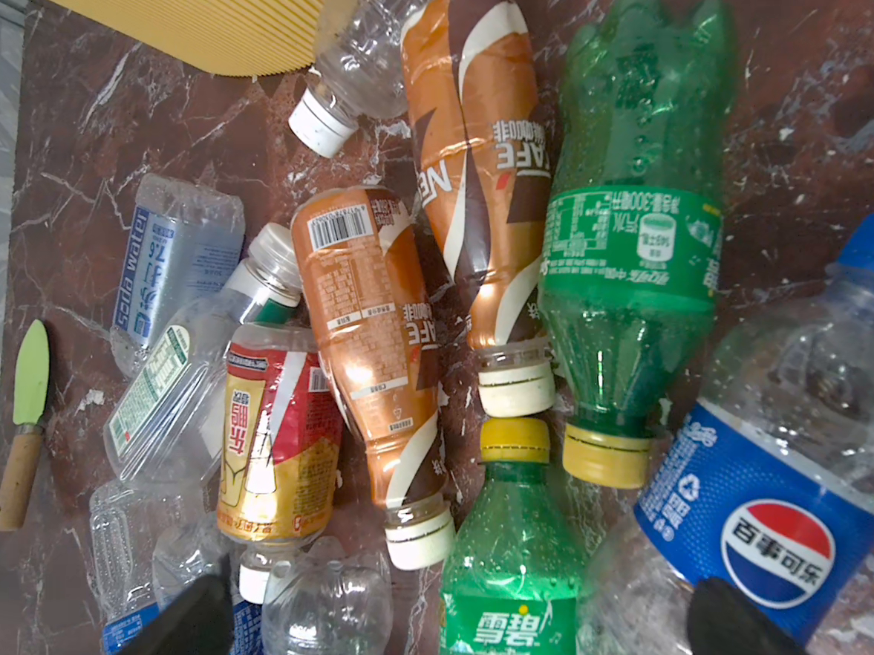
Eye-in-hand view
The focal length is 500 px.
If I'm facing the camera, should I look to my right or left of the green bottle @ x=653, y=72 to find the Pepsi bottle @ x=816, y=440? Left
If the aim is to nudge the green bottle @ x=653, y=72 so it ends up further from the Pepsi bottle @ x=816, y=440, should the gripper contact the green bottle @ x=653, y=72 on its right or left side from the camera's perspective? Right
